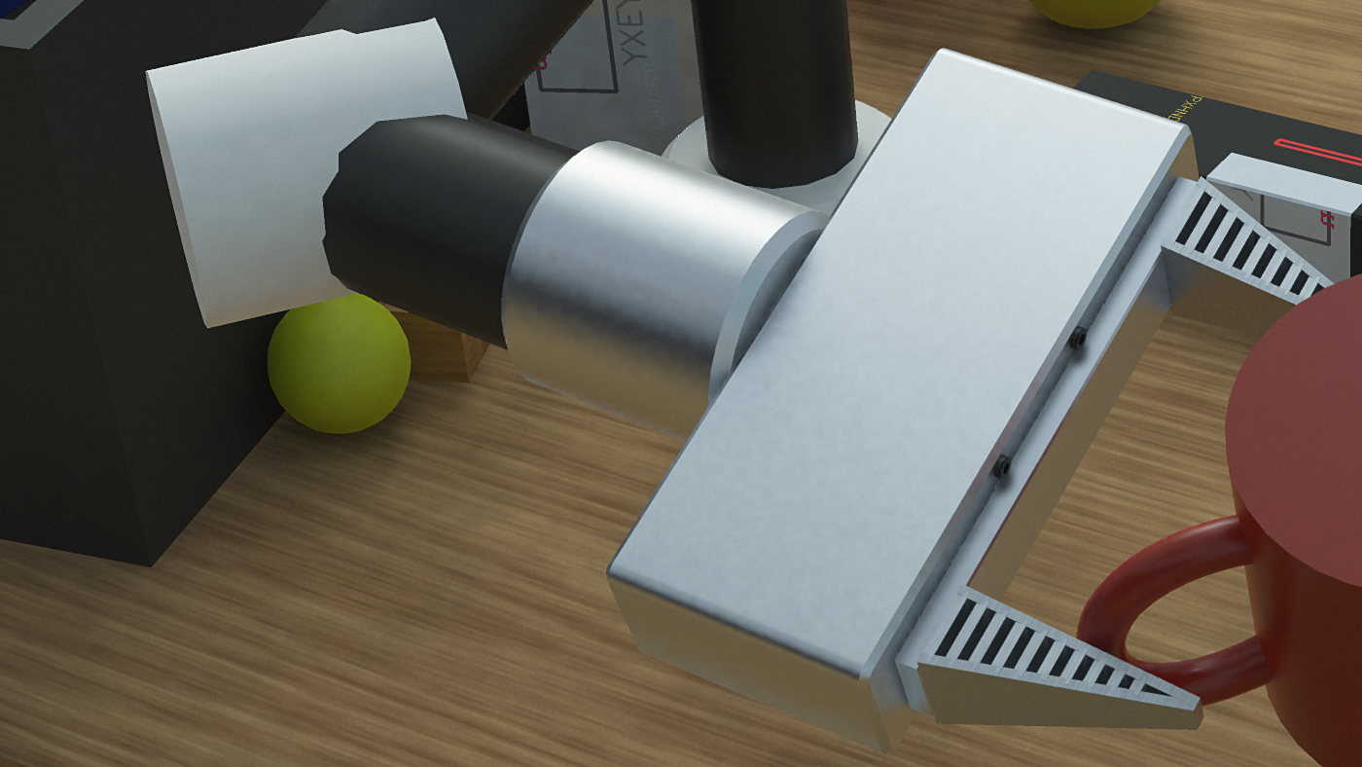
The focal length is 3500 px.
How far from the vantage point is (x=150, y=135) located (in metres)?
0.974

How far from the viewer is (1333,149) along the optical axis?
105.5 cm

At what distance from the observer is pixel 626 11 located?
1140 mm

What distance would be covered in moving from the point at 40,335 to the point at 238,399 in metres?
0.085

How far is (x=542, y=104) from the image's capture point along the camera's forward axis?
1.167 meters

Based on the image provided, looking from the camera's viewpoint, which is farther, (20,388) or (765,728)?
(20,388)

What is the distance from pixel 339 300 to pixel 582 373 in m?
0.295

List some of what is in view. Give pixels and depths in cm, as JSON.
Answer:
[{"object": "mug", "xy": [1276, 535], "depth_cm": 65.4}]

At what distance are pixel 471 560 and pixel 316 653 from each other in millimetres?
56

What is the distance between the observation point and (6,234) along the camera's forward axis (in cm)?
95.5

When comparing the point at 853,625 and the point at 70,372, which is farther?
the point at 70,372

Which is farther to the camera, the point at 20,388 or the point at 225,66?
the point at 20,388

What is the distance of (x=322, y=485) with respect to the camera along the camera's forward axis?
1.034 m

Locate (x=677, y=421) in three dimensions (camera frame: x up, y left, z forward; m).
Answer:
(-0.008, 0.001, 0.747)

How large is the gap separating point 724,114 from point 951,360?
14.24 inches

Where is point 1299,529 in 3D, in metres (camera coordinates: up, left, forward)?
(-0.027, -0.115, 0.653)

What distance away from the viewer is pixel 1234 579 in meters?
0.952

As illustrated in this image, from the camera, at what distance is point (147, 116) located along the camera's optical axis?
38.25 inches
